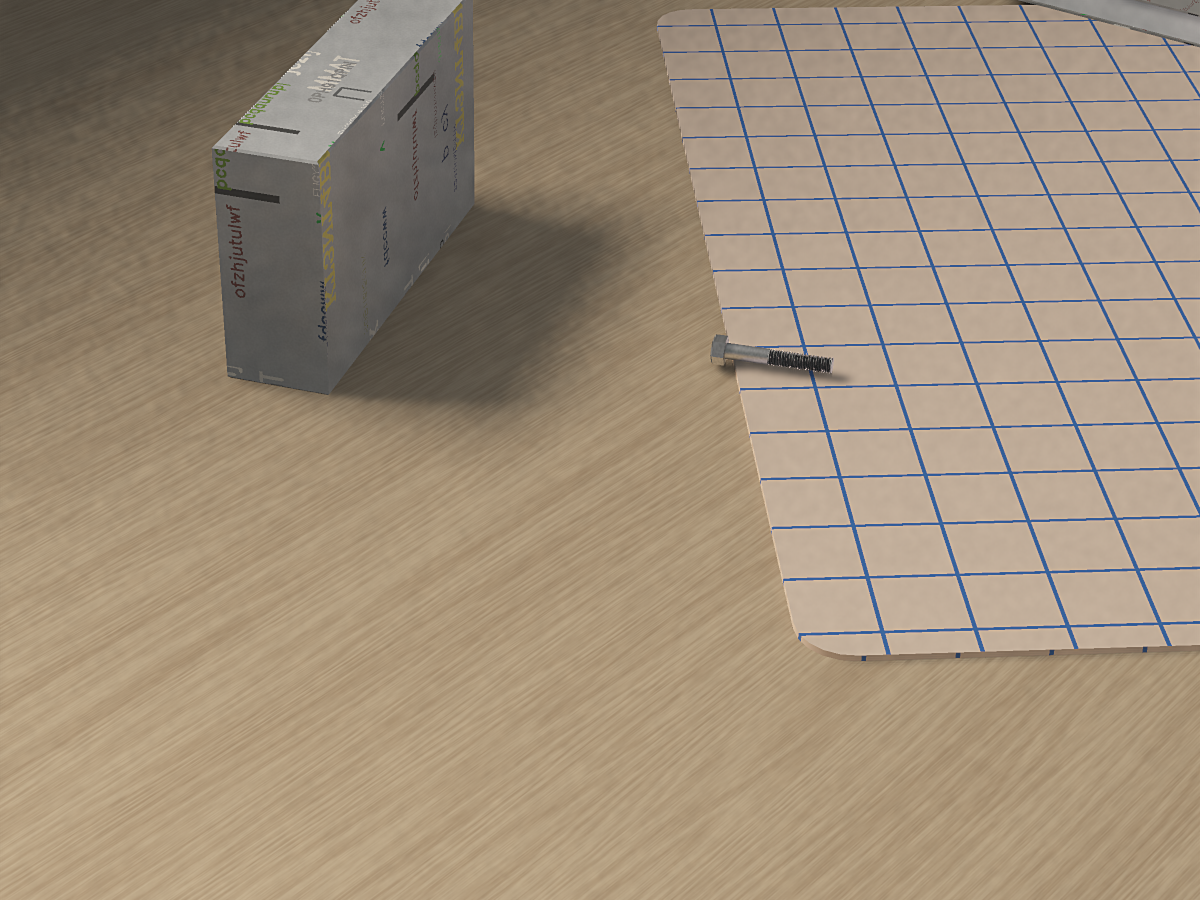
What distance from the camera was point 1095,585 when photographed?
2.701 ft

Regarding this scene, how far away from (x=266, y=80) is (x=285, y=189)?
0.897 ft

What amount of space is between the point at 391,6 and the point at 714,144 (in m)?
0.170

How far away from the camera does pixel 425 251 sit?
99.0 cm

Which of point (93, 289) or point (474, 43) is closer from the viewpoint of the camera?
point (93, 289)

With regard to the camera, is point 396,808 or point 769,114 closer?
point 396,808

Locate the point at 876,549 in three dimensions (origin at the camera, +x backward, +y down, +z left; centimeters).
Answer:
(-83.8, 3.2, -8.9)

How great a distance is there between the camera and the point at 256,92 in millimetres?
1125

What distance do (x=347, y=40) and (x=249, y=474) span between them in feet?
0.582

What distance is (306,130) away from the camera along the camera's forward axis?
887mm

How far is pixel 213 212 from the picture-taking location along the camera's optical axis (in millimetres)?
1031

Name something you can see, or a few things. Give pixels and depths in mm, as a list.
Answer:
- bolt (766, 356): 928 mm

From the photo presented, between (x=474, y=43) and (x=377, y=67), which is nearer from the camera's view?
(x=377, y=67)

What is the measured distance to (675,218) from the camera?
3.391ft

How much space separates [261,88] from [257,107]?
23.3 centimetres

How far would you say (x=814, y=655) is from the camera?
793 millimetres

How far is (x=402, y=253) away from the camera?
3.166 ft

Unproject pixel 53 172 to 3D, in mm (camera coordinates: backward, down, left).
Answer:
(-1058, -113, 222)
